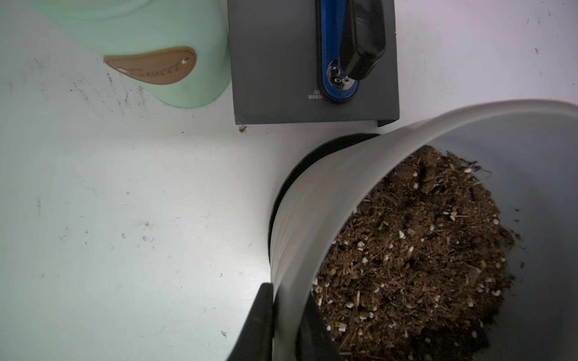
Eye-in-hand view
How far ahead, along the approach direction, is the soil from the gripper fingers? Answer: 1.5 inches
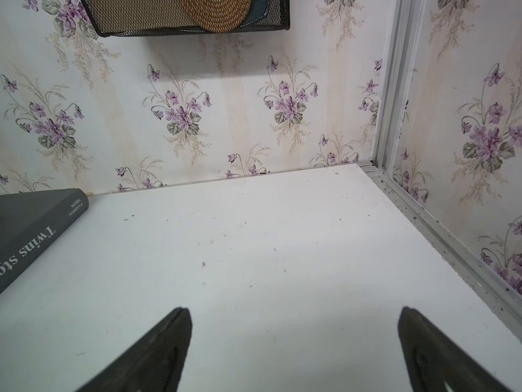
How far ahead, along the approach direction, is the dark book located at 30,233 from the gripper fingers? Answer: 7.0 inches
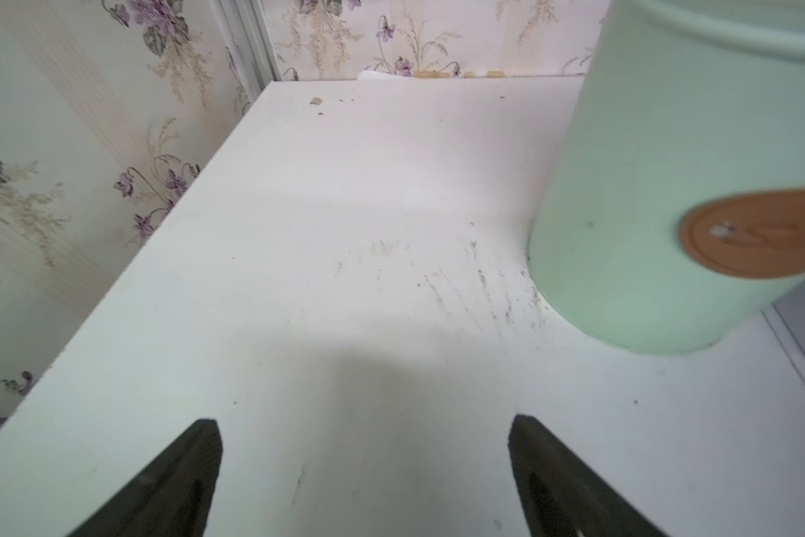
How far ahead, along the approach direction, is the mint-green pencil cup from the gripper fingers? Answer: 1.5 inches
